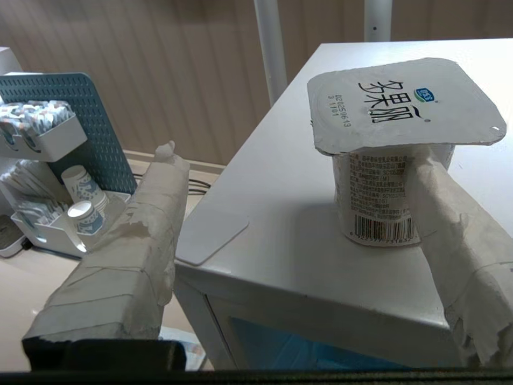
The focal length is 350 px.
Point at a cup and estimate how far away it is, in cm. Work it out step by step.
Position in the image: (86, 218)
Edge pixels: (75, 225), (96, 209)
Apparent span = sqrt((96 - 75)^2 + (225 - 209)^2) = 26 px
Real span ≈ 5.5 cm
Depth = focal length * real span / apparent span = 350 * 5.5 / 26 = 74.0 cm
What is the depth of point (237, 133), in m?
0.936
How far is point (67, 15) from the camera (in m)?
0.934
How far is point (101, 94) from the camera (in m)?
1.065
